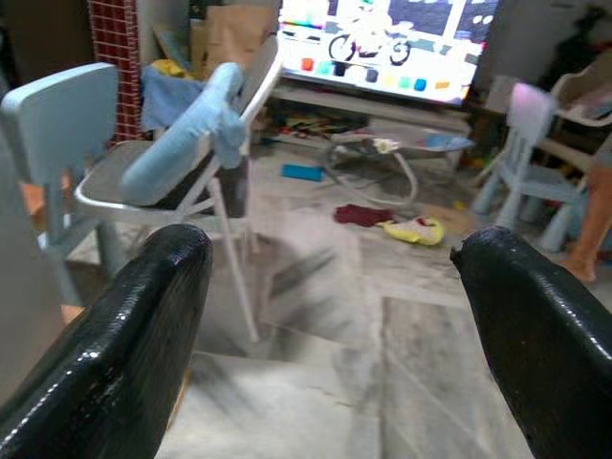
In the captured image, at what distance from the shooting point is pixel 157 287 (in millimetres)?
69

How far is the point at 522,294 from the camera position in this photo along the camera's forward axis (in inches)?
2.90

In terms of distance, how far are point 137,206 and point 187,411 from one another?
46.0cm

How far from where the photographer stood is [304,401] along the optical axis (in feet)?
2.945

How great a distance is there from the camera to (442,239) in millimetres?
1573

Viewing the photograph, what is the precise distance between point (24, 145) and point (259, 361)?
67.6 centimetres

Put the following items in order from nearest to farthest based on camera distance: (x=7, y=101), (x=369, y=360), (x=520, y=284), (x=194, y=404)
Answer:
(x=520, y=284), (x=7, y=101), (x=194, y=404), (x=369, y=360)

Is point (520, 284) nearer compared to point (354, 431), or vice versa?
point (520, 284)

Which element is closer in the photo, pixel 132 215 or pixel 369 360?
pixel 132 215

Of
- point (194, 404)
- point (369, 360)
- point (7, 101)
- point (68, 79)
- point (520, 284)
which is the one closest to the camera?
point (520, 284)

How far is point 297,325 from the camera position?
1081mm

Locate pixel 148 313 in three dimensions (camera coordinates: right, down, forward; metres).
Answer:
(-0.026, 0.015, 0.064)

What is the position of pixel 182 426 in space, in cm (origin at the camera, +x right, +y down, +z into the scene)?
(-26.5, 42.8, 81.2)

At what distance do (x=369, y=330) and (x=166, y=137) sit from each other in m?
0.755

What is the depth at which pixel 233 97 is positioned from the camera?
0.805 m

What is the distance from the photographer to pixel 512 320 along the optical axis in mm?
77

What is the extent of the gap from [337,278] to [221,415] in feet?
1.877

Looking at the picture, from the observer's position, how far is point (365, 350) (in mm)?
1044

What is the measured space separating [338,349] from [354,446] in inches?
9.80

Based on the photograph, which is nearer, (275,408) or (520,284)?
(520,284)

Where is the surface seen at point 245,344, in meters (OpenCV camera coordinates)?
(-0.160, 0.312, 1.000)

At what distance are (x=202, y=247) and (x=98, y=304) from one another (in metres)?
0.030

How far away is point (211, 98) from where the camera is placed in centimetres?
72.7
